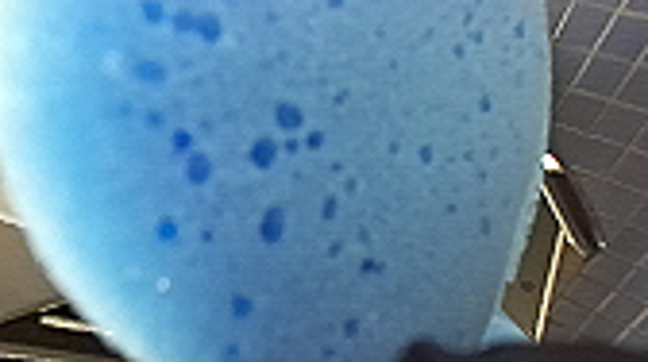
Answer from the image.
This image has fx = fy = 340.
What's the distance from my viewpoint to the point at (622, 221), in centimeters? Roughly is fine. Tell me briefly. Seen from the camera, the point at (622, 221) lies at a depth of 50 centimeters.
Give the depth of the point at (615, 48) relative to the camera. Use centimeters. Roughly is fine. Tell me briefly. From where the picture was taken, the point at (615, 48) is about 44 centimeters away.
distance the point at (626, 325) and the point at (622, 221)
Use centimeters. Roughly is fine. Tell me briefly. The point at (622, 221) lies at a distance from the point at (626, 325) of about 19 centimeters.
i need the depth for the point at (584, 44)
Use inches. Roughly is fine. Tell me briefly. The distance between the lens and the point at (584, 44) is 18 inches.
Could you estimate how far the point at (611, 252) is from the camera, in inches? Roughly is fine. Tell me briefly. The point at (611, 252) lies at roughly 21 inches from the camera.
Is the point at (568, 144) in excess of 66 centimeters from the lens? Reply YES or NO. NO.
